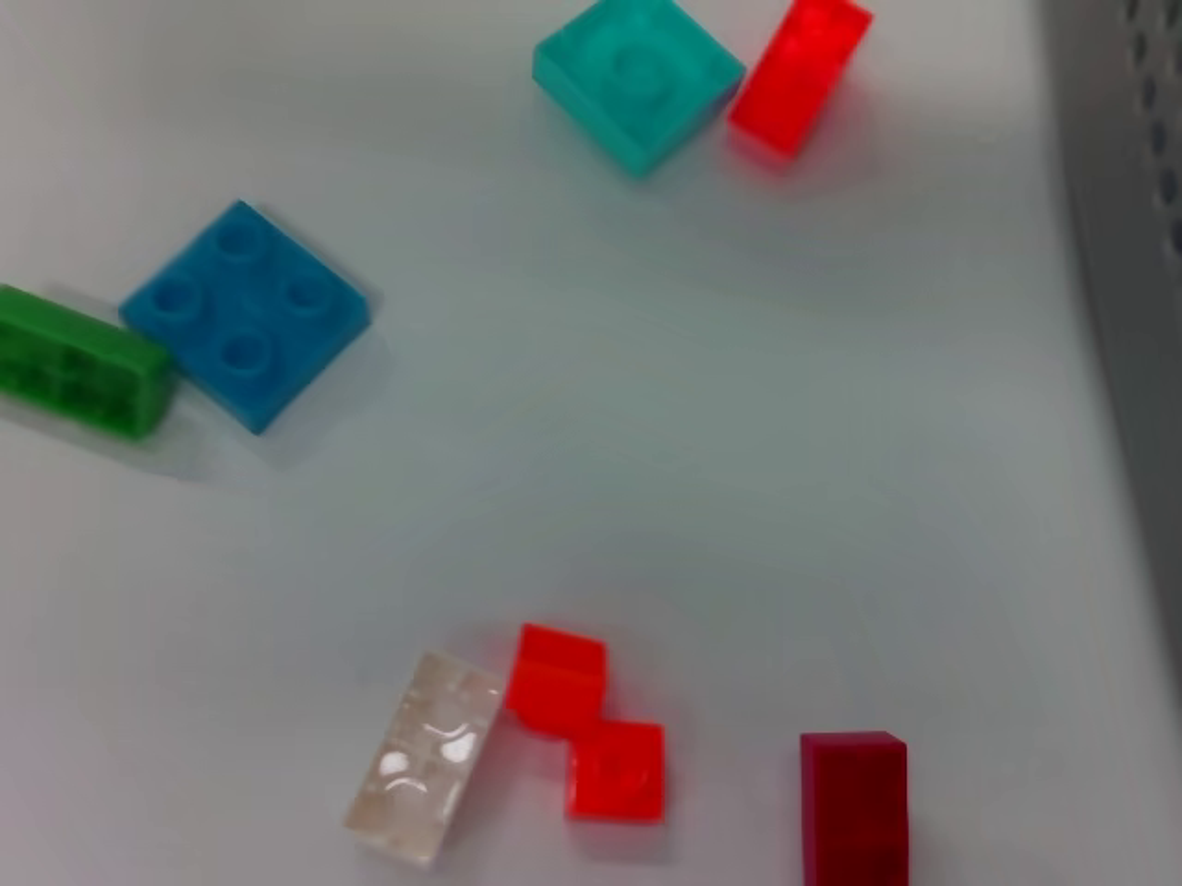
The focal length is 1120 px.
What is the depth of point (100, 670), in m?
0.186
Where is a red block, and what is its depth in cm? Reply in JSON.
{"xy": [795, 78], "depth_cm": 22.8}
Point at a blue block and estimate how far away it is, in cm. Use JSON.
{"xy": [252, 318], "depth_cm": 19.9}
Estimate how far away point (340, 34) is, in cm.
23.4
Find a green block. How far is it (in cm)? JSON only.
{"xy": [67, 360], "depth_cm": 19.0}
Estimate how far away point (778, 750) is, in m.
0.197
